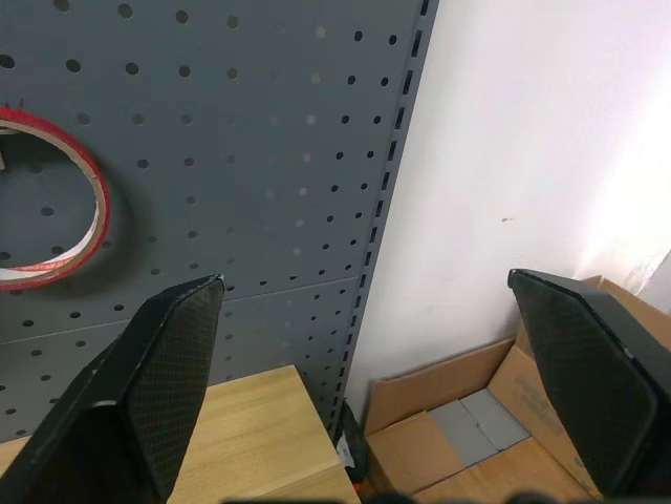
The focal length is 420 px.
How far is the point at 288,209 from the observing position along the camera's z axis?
289 millimetres

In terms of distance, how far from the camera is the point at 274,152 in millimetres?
257

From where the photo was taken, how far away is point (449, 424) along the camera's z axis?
2.579 feet

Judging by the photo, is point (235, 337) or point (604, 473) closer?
point (604, 473)

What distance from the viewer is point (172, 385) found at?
74 millimetres

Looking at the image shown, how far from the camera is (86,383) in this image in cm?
6.1

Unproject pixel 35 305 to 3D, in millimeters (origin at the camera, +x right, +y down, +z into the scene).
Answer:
(-173, 31, 240)

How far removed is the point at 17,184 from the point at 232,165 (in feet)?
0.35

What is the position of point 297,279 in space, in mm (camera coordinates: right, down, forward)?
(-26, 23, 337)

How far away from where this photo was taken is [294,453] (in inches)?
12.62

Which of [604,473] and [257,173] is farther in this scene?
[257,173]

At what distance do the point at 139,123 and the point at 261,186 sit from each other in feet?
0.27

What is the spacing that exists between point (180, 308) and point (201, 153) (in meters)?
0.17

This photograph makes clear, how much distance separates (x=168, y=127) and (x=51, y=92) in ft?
0.17

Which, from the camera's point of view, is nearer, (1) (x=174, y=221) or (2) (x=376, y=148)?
(1) (x=174, y=221)

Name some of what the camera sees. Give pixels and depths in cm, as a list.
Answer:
- cardboard box (461, 419): 79.8 cm

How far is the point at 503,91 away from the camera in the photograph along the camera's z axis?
1.309 feet

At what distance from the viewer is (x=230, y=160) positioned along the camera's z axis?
0.805ft
